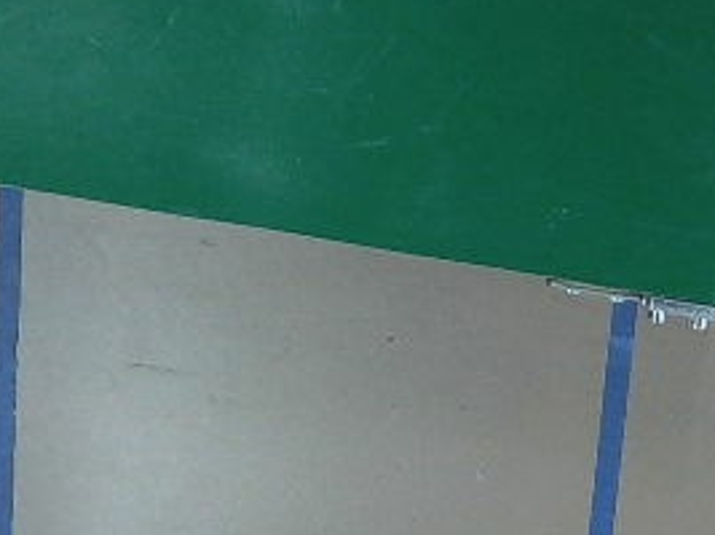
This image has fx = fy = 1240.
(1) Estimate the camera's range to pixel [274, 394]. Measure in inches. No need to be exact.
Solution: The depth is 20 in.
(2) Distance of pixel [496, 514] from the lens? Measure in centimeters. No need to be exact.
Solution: I'd say 50 cm.
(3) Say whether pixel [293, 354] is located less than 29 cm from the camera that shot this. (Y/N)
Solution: N
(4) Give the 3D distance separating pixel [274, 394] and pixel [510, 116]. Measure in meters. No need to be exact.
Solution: They're about 0.16 m apart.
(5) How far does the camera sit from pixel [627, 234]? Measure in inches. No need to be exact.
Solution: 16 in or so.
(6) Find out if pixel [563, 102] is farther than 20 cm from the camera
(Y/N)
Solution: Y
